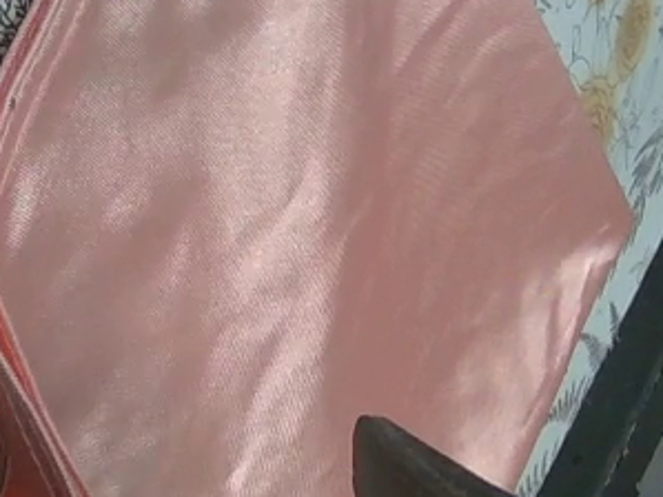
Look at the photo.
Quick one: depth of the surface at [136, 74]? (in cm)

Roughly 15.8 centimetres from the viewpoint.

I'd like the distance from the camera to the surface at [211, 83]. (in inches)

Estimated at 6.8 inches.

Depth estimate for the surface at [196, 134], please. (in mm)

Looks like 173 millimetres.

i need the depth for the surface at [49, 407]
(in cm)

It's about 15.6 centimetres away.

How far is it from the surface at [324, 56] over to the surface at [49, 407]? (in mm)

Looks like 95 millimetres.

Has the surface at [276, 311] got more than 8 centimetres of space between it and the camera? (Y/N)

Y

